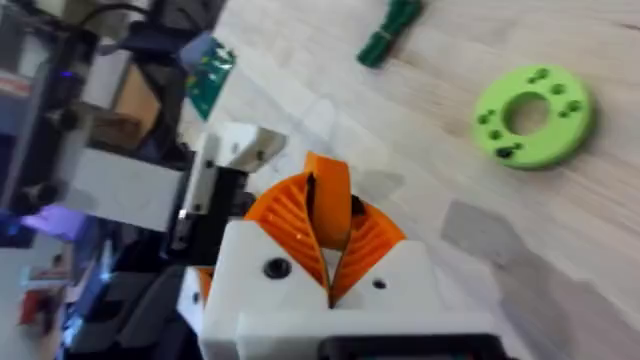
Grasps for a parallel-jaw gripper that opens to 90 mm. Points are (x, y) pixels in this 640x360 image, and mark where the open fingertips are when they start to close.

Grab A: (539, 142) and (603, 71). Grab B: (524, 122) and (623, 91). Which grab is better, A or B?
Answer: B

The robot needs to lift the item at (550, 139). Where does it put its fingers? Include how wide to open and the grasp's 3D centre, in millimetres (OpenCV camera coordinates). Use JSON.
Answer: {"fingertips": [[505, 174], [526, 122]], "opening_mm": 48, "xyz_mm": [164, -22, 313]}

